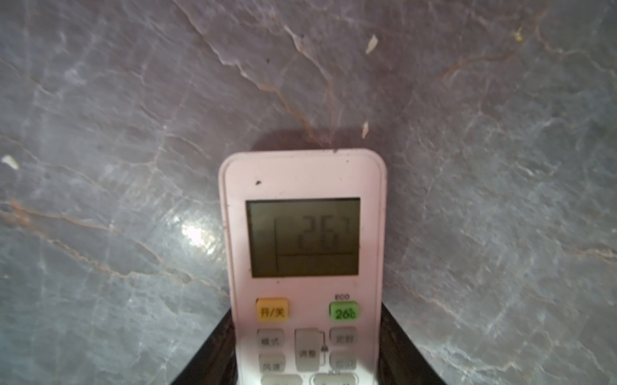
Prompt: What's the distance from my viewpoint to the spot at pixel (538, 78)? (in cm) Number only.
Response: 8.6

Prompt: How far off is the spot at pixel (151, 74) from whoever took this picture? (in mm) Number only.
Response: 79

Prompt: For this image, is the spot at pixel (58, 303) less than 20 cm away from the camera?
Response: Yes.

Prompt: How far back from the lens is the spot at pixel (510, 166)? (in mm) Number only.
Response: 91

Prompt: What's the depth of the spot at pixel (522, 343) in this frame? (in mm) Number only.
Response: 107

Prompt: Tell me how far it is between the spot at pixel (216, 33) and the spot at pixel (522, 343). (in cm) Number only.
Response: 18.8

